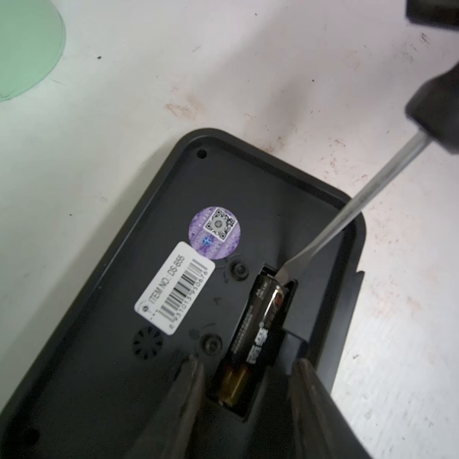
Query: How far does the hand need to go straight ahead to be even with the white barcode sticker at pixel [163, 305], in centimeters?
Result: 1.8 centimeters.
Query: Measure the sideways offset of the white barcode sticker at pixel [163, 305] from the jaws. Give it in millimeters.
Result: Left by 35 millimeters.
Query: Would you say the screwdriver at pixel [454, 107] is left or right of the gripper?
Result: Right.
